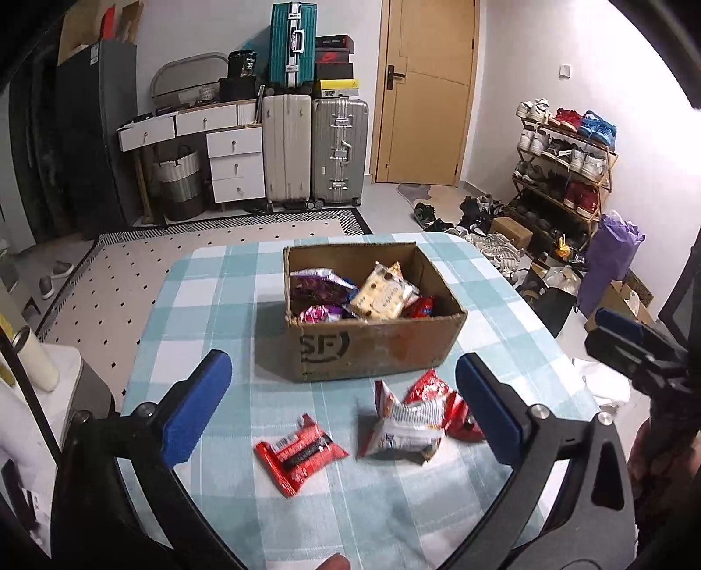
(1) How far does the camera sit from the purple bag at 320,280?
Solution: 0.419 metres
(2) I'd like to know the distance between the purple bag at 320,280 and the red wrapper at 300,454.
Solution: 0.255 metres
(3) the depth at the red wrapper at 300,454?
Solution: 0.261 metres
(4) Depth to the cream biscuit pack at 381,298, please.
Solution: 0.394 metres
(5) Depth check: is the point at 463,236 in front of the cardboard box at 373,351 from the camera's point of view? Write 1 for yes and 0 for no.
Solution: 0
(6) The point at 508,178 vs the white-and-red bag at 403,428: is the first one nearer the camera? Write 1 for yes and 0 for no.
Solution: 0
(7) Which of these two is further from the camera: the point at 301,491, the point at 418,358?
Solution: the point at 418,358
